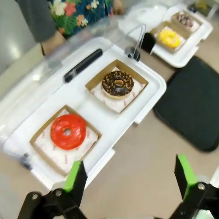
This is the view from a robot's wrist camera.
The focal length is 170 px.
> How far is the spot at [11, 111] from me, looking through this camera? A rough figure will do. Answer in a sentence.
The range from the camera to the spot at [11, 111] is 26 cm.
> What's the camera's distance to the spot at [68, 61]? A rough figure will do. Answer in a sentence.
The camera sees the spot at [68, 61] at a depth of 30 cm.
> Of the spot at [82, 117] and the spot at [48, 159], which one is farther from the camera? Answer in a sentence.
Looking at the spot at [48, 159] and the spot at [82, 117], the one further back is the spot at [82, 117].
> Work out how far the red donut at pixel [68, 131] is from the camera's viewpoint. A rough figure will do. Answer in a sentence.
The red donut at pixel [68, 131] has a depth from the camera of 41 cm.
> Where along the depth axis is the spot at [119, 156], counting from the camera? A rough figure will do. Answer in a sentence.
The spot at [119, 156] lies at roughly 42 cm from the camera.
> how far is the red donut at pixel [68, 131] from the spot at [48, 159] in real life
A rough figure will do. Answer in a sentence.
The vector from the spot at [48, 159] to the red donut at pixel [68, 131] has a length of 9 cm.
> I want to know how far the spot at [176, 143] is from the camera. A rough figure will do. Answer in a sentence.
The spot at [176, 143] appears at a camera distance of 45 cm.
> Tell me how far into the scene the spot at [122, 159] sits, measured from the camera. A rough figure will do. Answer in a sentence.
The image puts the spot at [122, 159] at a depth of 42 cm.
